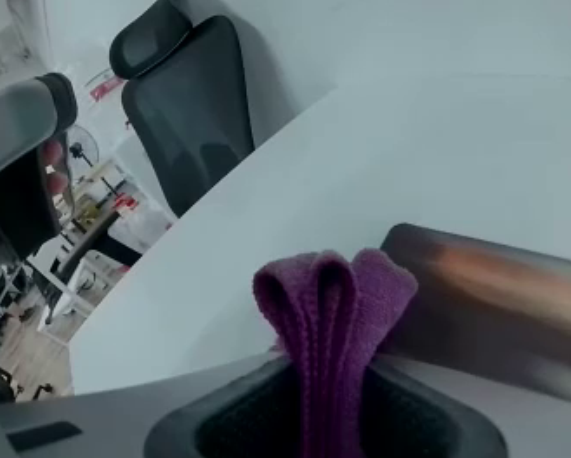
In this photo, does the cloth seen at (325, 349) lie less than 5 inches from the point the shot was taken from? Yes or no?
Yes.
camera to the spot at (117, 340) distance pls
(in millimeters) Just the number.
239
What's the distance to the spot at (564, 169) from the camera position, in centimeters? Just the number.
13
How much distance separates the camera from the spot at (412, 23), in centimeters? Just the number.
29
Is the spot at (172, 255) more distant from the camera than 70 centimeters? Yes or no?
No.
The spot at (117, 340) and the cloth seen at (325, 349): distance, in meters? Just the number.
0.24
